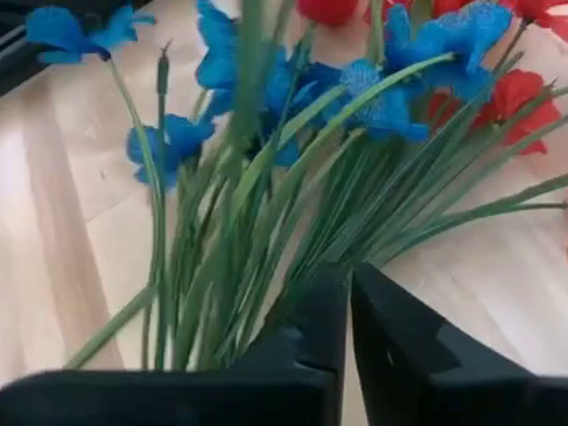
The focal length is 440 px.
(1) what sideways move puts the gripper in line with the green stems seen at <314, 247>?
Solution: 0.3 inches left
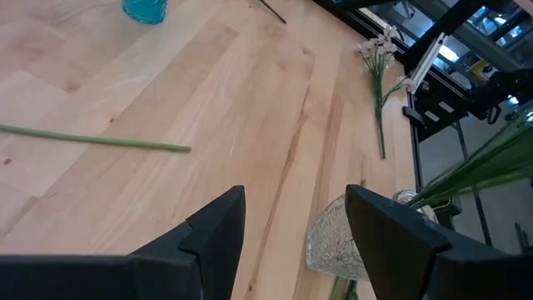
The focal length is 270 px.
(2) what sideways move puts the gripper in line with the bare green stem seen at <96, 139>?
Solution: 6.9 inches left
